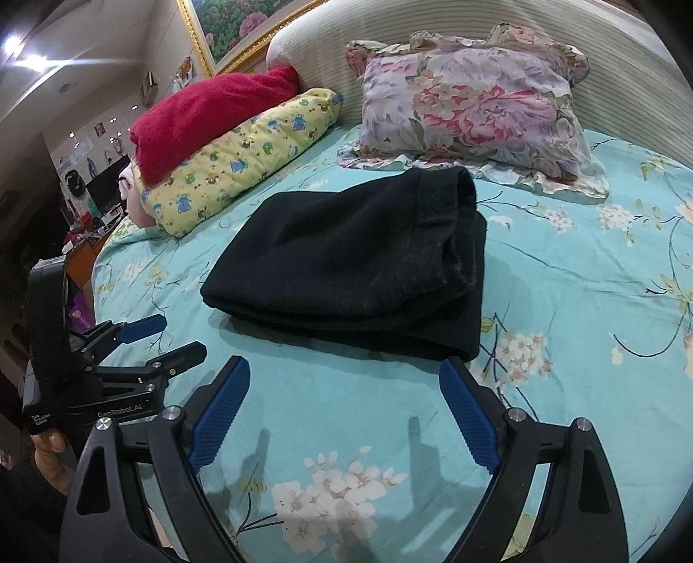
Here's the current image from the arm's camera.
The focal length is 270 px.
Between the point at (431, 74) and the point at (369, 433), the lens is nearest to the point at (369, 433).
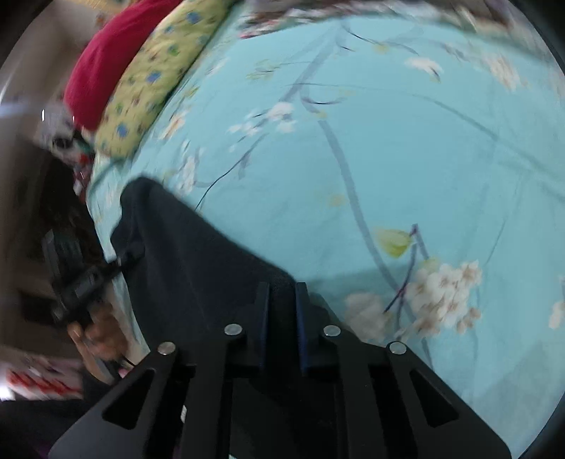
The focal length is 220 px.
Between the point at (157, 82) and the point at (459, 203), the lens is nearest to the point at (459, 203).
